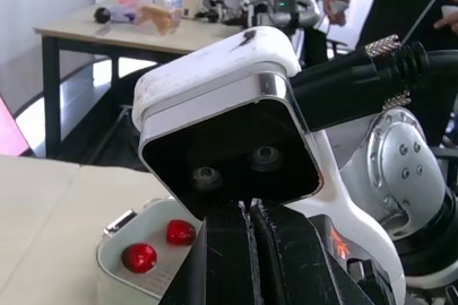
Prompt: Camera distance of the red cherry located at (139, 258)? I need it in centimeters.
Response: 40.0cm.

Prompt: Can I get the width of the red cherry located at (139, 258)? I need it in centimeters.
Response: 3.2cm.

